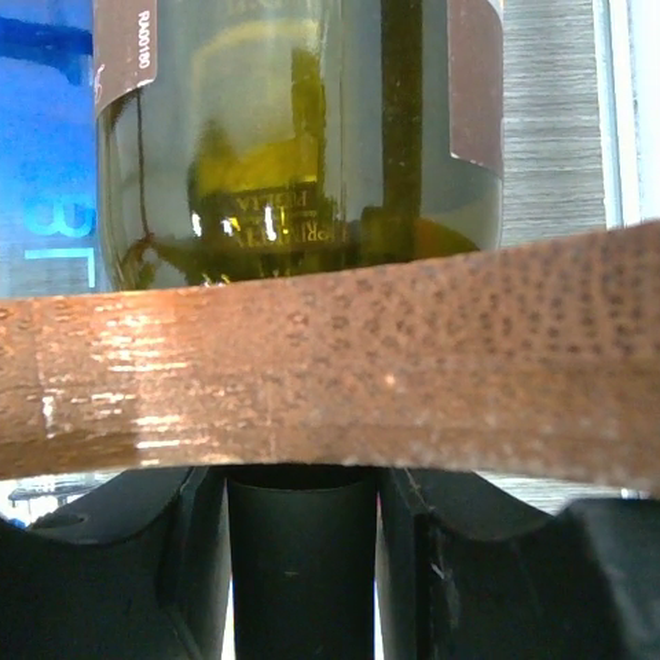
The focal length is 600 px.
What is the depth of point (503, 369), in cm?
4.9
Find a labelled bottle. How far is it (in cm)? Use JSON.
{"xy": [301, 113], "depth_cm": 8.1}
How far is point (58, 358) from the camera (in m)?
0.065
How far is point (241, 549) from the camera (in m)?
0.096
